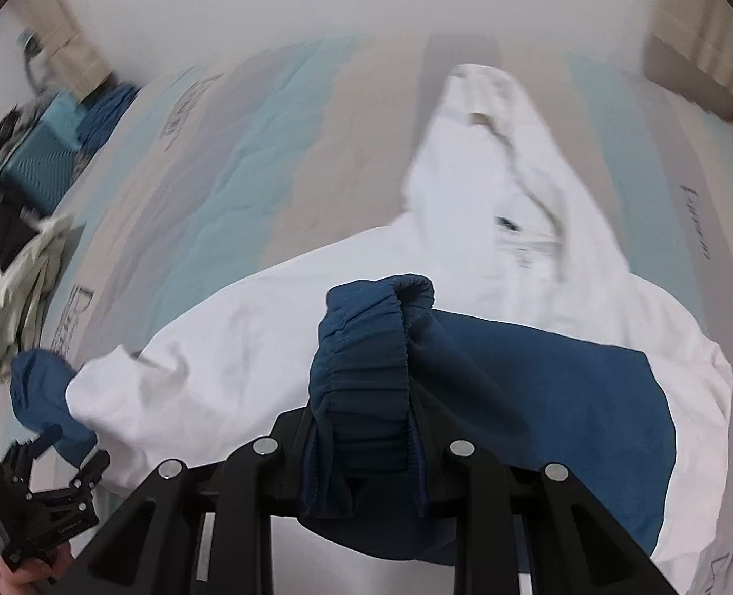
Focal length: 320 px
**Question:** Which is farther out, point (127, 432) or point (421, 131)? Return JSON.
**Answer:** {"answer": "point (421, 131)"}

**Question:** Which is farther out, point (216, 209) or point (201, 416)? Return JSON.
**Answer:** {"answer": "point (216, 209)"}

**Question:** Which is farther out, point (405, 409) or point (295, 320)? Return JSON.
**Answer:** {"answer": "point (295, 320)"}

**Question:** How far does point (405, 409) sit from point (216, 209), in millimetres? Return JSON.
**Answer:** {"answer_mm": 410}

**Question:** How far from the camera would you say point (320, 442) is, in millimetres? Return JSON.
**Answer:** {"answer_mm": 88}

